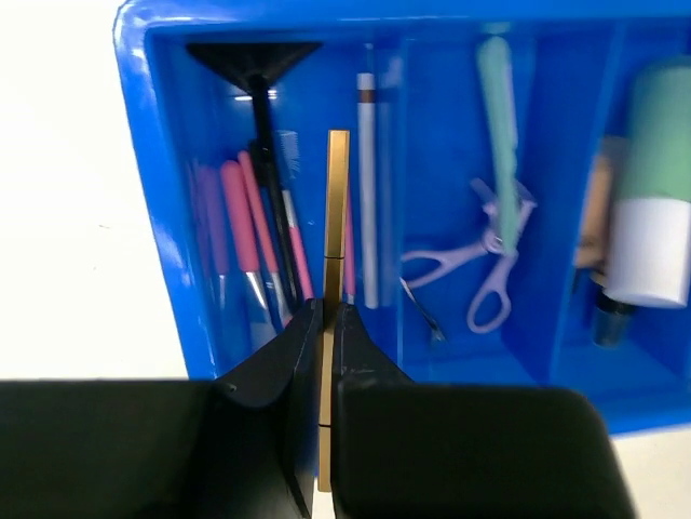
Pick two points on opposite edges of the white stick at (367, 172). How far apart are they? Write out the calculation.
Real span: about 12.5 cm
Opposite edges: (365, 73), (370, 307)
Apparent span = sqrt((370 - 365)^2 + (307 - 73)^2) = 234 px
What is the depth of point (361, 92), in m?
0.20
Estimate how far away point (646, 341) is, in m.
0.25
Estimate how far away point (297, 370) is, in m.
0.09
